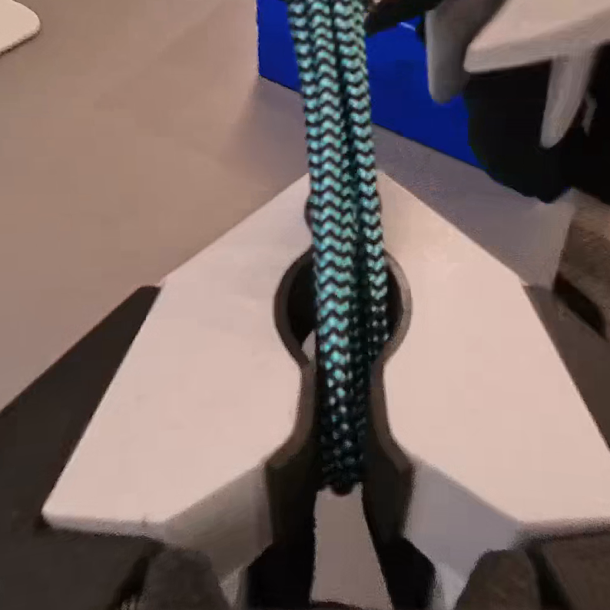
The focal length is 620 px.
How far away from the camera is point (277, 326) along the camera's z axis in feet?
0.294

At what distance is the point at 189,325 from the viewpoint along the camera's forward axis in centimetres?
9.0

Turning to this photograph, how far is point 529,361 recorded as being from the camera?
82 mm

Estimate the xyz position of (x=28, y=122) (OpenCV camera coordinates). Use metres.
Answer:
(-0.203, -0.137, 0.457)

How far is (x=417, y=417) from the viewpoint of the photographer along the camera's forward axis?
0.076 metres

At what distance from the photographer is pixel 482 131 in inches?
9.38

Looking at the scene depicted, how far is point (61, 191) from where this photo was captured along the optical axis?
1.394 ft

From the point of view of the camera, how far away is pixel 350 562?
0.322m

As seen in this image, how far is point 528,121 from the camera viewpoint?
0.221m

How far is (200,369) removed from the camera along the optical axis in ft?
0.274
